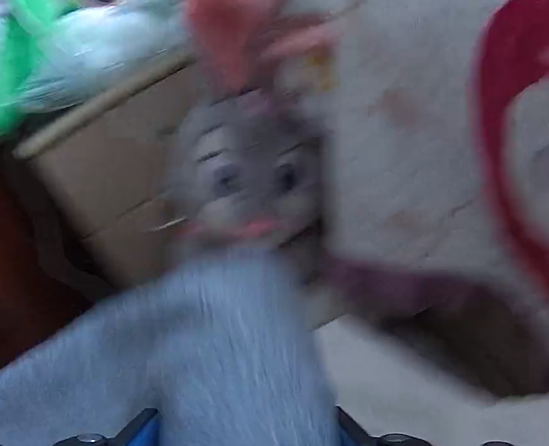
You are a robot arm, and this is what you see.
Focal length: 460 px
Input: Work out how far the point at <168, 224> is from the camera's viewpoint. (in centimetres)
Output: 70.0 cm
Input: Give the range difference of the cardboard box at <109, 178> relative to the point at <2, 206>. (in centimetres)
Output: 11.5 cm
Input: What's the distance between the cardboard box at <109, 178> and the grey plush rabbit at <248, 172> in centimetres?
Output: 24.4 cm
